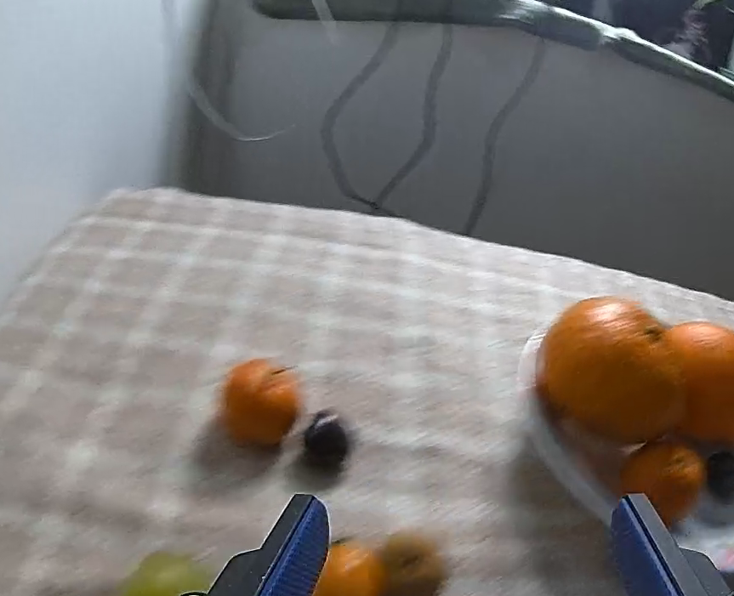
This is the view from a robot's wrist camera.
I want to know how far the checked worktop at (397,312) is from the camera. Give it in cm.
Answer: 31.0 cm.
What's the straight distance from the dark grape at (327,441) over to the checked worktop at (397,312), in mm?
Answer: 116 mm.
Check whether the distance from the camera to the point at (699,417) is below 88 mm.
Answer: Nope.
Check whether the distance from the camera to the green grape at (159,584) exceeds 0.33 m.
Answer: Nope.
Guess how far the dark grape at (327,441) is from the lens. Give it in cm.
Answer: 21.2 cm.
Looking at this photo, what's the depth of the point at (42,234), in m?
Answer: 0.337 m.
